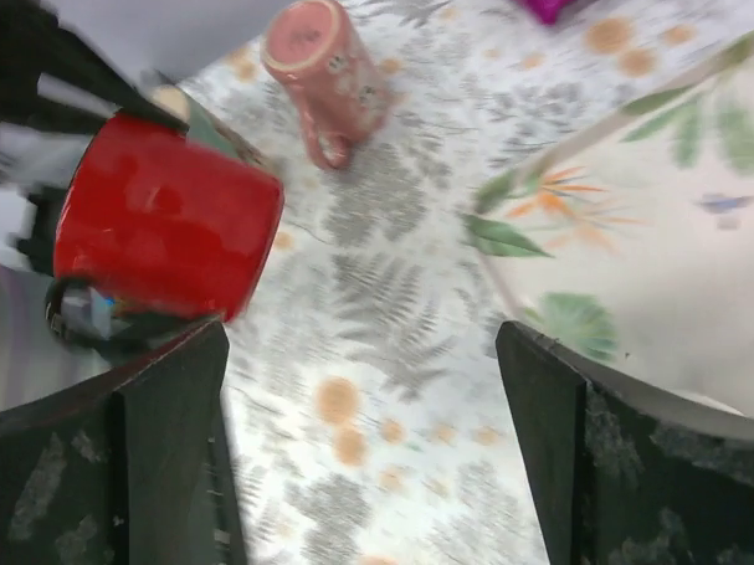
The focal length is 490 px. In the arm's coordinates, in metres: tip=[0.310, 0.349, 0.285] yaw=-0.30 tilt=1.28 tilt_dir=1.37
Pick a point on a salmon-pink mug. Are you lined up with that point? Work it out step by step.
Salmon-pink mug: at (316, 55)
Where the gripper would land if lowered straight down: (468, 419)
Gap right in the picture ≈ -0.086 m
Gap up in the picture ≈ 0.284 m
Picture right, in the arm's axes = (cos(yaw), sin(yaw)) = (cos(-0.30), sin(-0.30)) = (0.955, -0.296)
Picture up, in the arm's axes = (-sin(yaw), cos(yaw)) = (0.296, 0.955)
Move = gap right × picture right + gap up × picture up = -0.086 × (0.955, -0.296) + 0.284 × (0.296, 0.955) = (0.002, 0.297) m
Goal = tip + move = (0.310, 0.349) + (0.002, 0.297) = (0.312, 0.646) m
Distance to move = √(0.002² + 0.297²) = 0.297 m
Lined up (within 0.02 m)? 0.297 ≥ 0.02, so no
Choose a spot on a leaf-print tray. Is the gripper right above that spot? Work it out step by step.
Leaf-print tray: at (614, 241)
Where the gripper would land if lowered straight down: (468, 419)
Gap right in the picture ≈ 0.127 m
Gap up in the picture ≈ 0.128 m
Picture right, in the arm's axes = (cos(yaw), sin(yaw)) = (cos(-0.30), sin(-0.30)) = (0.955, -0.296)
Picture up, in the arm's axes = (-sin(yaw), cos(yaw)) = (0.296, 0.955)
Move = gap right × picture right + gap up × picture up = 0.127 × (0.955, -0.296) + 0.128 × (0.296, 0.955) = (0.159, 0.085) m
Goal = tip + move = (0.310, 0.349) + (0.159, 0.085) = (0.469, 0.434) m
Distance to move = √(0.159² + 0.085²) = 0.180 m
Lined up (within 0.02 m)? 0.180 ≥ 0.02, so no
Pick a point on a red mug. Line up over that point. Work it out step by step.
Red mug: at (169, 222)
Where the gripper would land if lowered straight down: (468, 419)
Gap right in the picture ≈ -0.088 m
Gap up in the picture ≈ 0.060 m
Picture right, in the arm's axes = (cos(yaw), sin(yaw)) = (cos(-0.30), sin(-0.30)) = (0.955, -0.296)
Picture up, in the arm's axes = (-sin(yaw), cos(yaw)) = (0.296, 0.955)
Move = gap right × picture right + gap up × picture up = -0.088 × (0.955, -0.296) + 0.060 × (0.296, 0.955) = (-0.066, 0.083) m
Goal = tip + move = (0.310, 0.349) + (-0.066, 0.083) = (0.244, 0.432) m
Distance to move = √((-0.066)² + 0.083²) = 0.106 m
Lined up before the move (within 0.02 m)? 0.106 ≥ 0.02, so no
